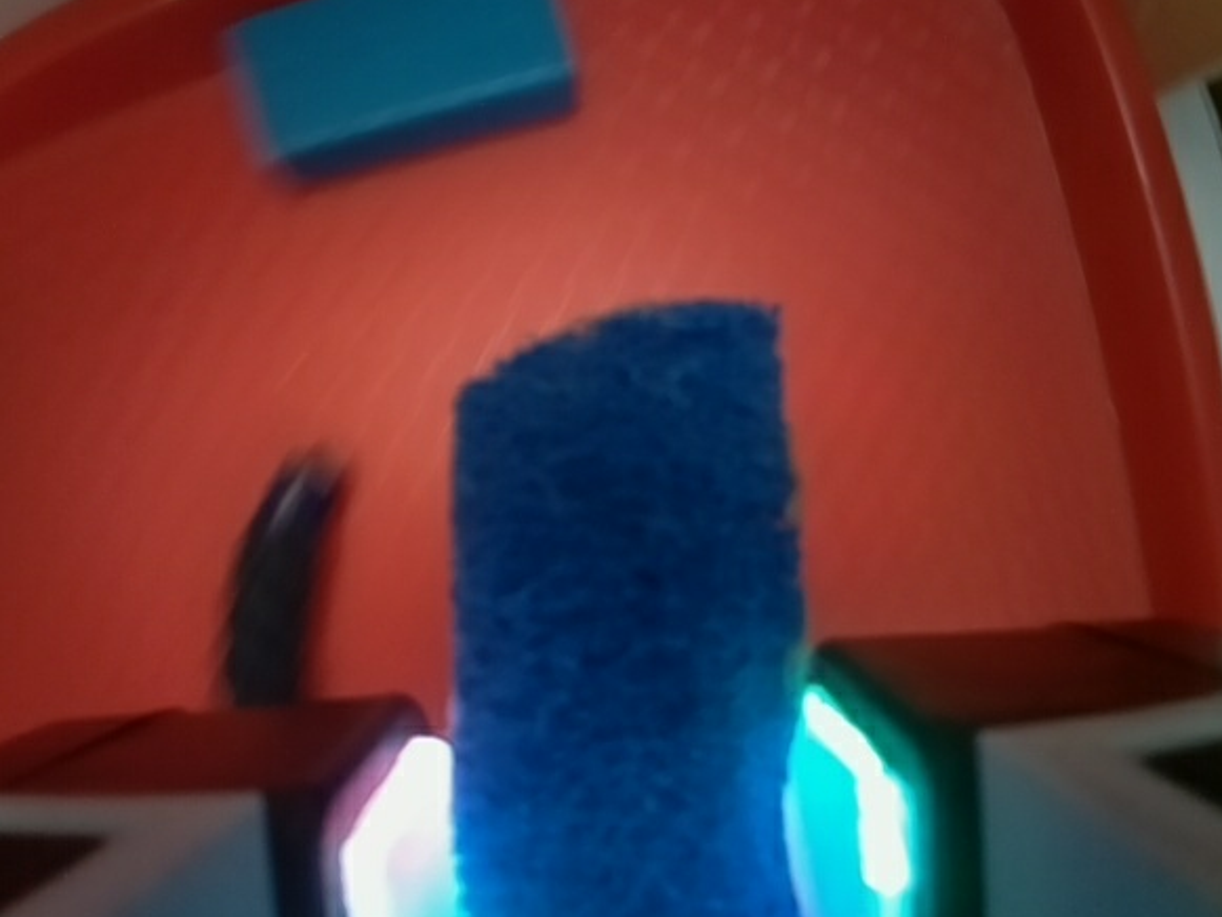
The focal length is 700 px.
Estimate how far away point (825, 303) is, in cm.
15.6
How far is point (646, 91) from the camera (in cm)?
14.7
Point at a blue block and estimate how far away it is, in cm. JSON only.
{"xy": [364, 78], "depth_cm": 13.4}
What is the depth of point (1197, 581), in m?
0.15
